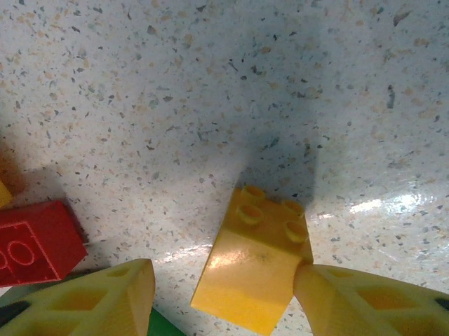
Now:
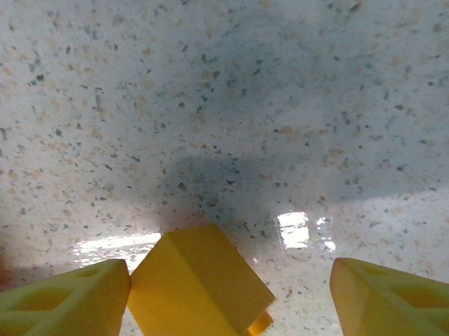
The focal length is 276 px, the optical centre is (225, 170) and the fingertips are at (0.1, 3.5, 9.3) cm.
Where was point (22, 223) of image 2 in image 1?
[20, 119]
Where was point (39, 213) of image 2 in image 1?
[31, 103]
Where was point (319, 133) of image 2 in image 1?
out of view
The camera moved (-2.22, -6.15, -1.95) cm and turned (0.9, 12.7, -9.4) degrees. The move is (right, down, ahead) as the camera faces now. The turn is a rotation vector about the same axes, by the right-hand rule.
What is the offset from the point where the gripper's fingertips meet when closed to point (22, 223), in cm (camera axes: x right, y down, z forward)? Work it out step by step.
In image 1: (20, 119)
Lens distortion: small
Corrected for the turn = (20, 119) rotated by (-0.9, -12.7, 9.4) degrees = (-80, 67)
Shift in y = 67 - 223 = -156 px
Pixels from centre = 67 - 170 = -103 px
Depth = (focal length * move down - pixels from centre * move ahead) / shift = (276 * (-6.15) - (-103) * (-1.95)) / (-156) = (-1697.4 - 200.85) / (-156) = -1898.25 / (-156) = 12.2 cm
Right of the camera = (x - centre x) * depth / focal length = (22 - 225) * 12.2 / 276 = -9.0 cm
Down from the camera = (y - centre y) * depth / focal length = (223 - 170) * 12.2 / 276 = 2.3 cm
From the fingertips = (right, down, depth) - fingertips = (-9.0, 2.3, 12.2) - (0.1, 3.5, 9.3) = (-9.1, -1.2, 2.9) cm
Between the fingers? no
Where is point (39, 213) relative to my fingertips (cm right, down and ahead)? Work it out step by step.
In image 1: (31, 103)
Lens distortion: small
Corrected for the turn = (31, 103) rotated by (-0.9, -12.7, 9.4) degrees = (-60, 51)
Shift in y = 51 - 213 = -162 px
Pixels from centre = 51 - 170 = -119 px
Depth = (focal length * move down - pixels from centre * move ahead) / shift = (276 * (-6.15) - (-119) * (-1.95)) / (-162) = (-1697.4 - 232.05) / (-162) = -1929.45 / (-162) = 11.9 cm
Right of the camera = (x - centre x) * depth / focal length = (39 - 225) * 11.9 / 276 = -8.0 cm
Down from the camera = (y - centre y) * depth / focal length = (213 - 170) * 11.9 / 276 = 1.9 cm
From the fingertips = (right, down, depth) - fingertips = (-8.0, 1.9, 11.9) - (0.1, 3.5, 9.3) = (-8.1, -1.6, 2.6) cm
Between the fingers? no
